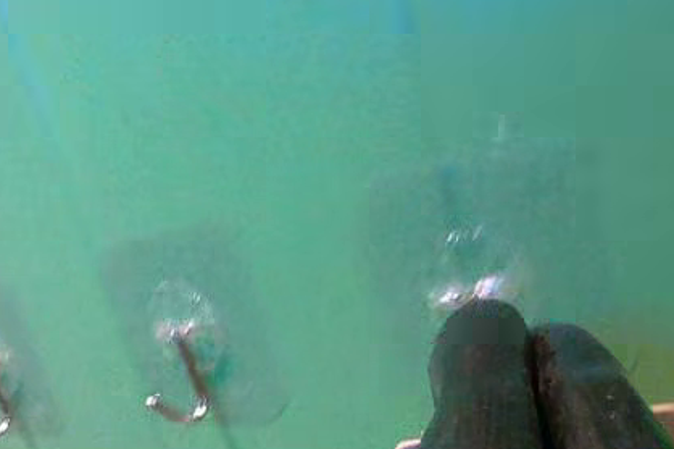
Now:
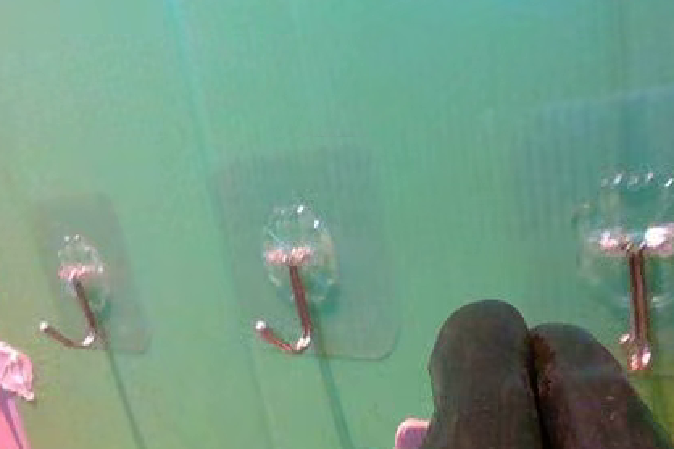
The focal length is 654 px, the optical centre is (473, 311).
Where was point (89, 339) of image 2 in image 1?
[4, 426]
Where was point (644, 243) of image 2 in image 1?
[482, 292]
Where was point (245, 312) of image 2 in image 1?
[144, 387]
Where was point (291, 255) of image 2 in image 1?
[177, 329]
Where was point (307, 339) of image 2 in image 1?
[203, 408]
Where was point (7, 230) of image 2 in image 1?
out of view
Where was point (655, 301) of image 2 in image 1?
hidden
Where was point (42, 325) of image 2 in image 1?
out of view
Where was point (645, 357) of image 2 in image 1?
hidden
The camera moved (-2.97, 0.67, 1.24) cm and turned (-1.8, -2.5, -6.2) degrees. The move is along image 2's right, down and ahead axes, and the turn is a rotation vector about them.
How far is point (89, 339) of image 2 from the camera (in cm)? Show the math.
Match in image 1: (4, 426)
Lens distortion: small
Without the rotation = (4, 426) rotated by (1.8, 2.5, 6.2) degrees = (39, 354)
Parallax in x = 39 − 89 = -50 px
Pixels from centre = 39 − 473 = -434 px
Depth = (focal length × move right − pixels from centre × move ahead) / parallax = (654 × (-2.97) − (-434) × 1.24) / (-50) = (-1942.38 − (-538.16)) / (-50) = -1404.22 / (-50) = 28.1 cm
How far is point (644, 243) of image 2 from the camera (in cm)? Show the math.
Match in image 1: (482, 292)
Lens distortion: small
Without the rotation = (482, 292) rotated by (1.8, 2.5, 6.2) degrees = (514, 274)
Parallax in x = 514 − 644 = -130 px
Pixels from centre = 514 − 473 = 41 px
Depth = (focal length × move right − pixels from centre × move ahead) / parallax = (654 × (-2.97) − 41 × 1.24) / (-130) = (-1942.38 − 50.84) / (-130) = -1993.22 / (-130) = 15.3 cm
